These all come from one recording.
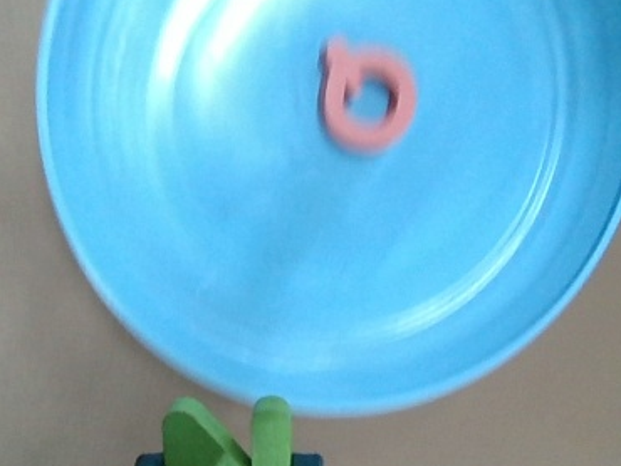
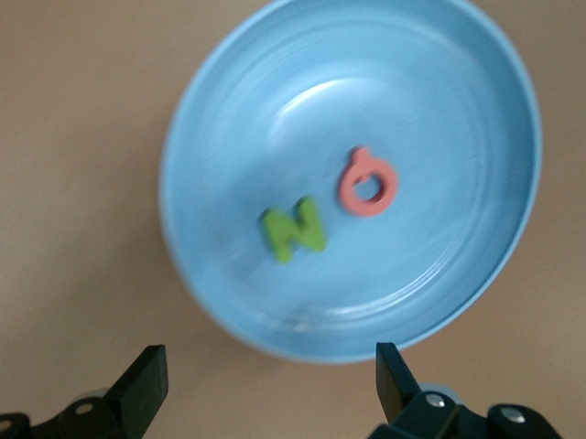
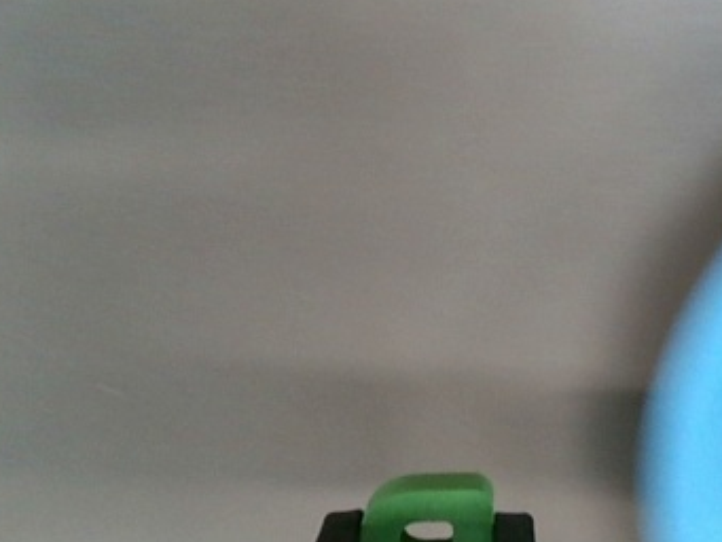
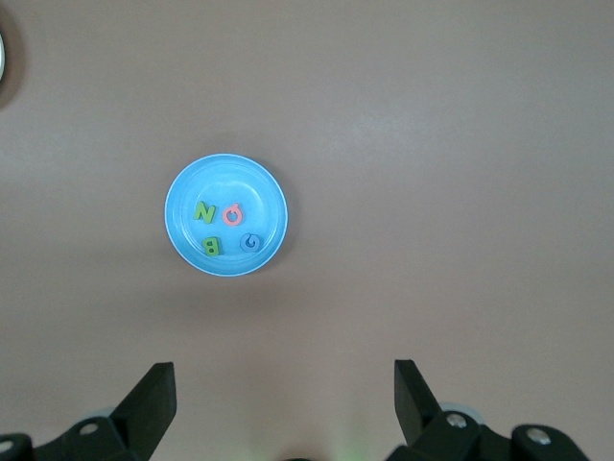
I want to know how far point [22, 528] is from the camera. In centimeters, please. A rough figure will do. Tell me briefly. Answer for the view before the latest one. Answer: Roughly 24 centimetres.
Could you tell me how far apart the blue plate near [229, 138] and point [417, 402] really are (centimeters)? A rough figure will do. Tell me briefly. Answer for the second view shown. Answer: Straight line: 14 centimetres.
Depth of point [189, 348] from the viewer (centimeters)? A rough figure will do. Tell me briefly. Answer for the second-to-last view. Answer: It's roughly 21 centimetres from the lens.
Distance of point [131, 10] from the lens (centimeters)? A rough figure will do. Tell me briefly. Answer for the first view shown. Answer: Estimated at 20 centimetres.
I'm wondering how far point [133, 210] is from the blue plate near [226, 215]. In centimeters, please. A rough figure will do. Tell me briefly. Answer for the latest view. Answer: Roughly 16 centimetres in a straight line.
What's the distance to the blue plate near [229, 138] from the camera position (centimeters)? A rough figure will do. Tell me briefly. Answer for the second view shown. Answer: Roughly 18 centimetres.
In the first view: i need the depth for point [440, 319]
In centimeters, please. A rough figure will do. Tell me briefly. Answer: Roughly 24 centimetres from the viewpoint.
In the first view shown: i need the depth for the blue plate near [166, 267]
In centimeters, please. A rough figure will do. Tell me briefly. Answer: Roughly 21 centimetres.
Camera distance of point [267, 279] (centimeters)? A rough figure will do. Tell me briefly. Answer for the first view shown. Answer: Roughly 23 centimetres from the viewpoint.
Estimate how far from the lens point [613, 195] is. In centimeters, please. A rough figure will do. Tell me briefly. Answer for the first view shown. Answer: Point [613, 195] sits about 23 centimetres away.
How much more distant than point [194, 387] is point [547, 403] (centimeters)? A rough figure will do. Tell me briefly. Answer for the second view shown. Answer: Just about 7 centimetres.
